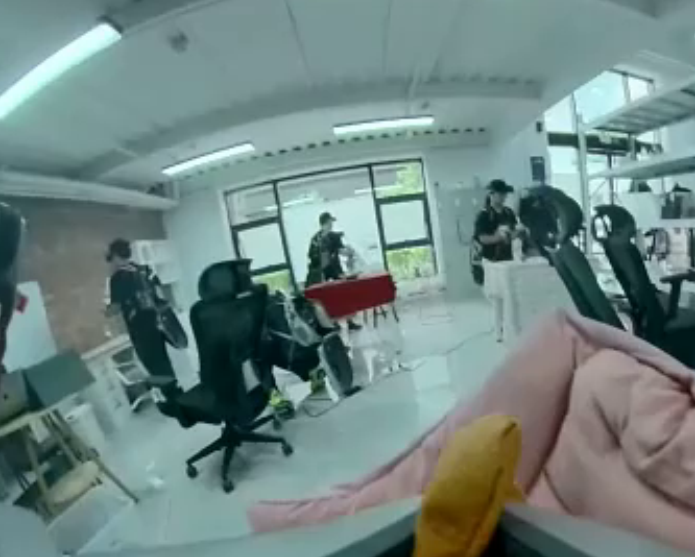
real distance the surface at (524, 418) to the surface at (376, 378): 2.30 m
the surface at (412, 92)-the surface at (197, 251) closer to camera: The surface at (412, 92)
real distance the surface at (495, 226) to the surface at (412, 92): 1.78 m
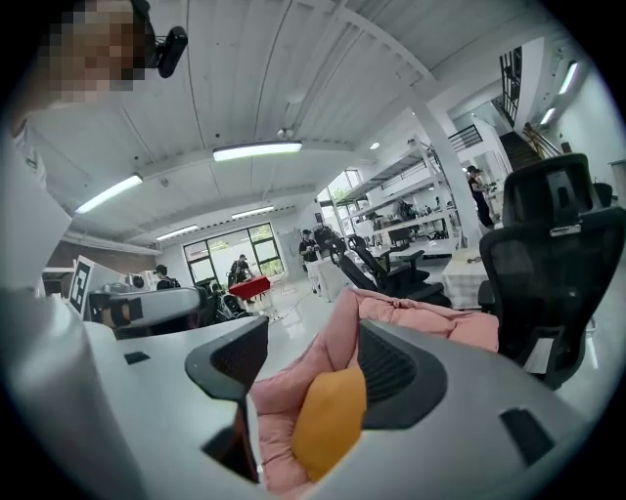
real distance the surface at (293, 315) to the surface at (319, 183): 3.58 m
the surface at (249, 182)-the surface at (295, 327) closer to camera: The surface at (295, 327)
real distance the surface at (349, 119) to the surface at (290, 346): 3.51 m
